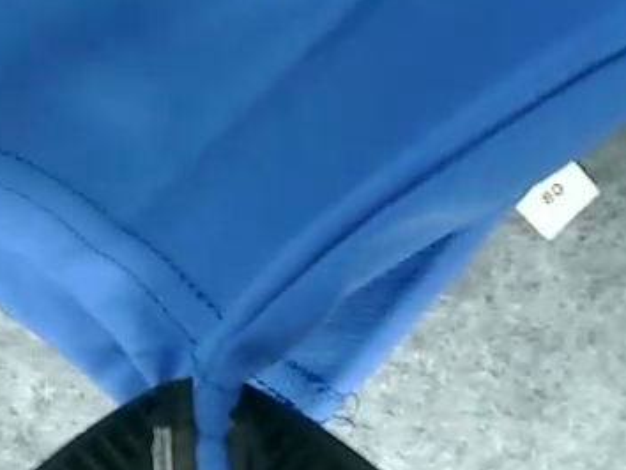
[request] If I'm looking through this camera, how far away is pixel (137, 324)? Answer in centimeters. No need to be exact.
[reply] around 14 cm
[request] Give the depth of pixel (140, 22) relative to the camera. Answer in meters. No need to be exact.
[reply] around 0.13 m
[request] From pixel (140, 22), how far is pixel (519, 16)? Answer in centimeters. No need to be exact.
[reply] around 6 cm
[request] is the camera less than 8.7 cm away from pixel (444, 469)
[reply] no
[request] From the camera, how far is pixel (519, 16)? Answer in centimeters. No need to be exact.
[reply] around 14 cm
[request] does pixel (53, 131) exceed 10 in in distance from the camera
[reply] no
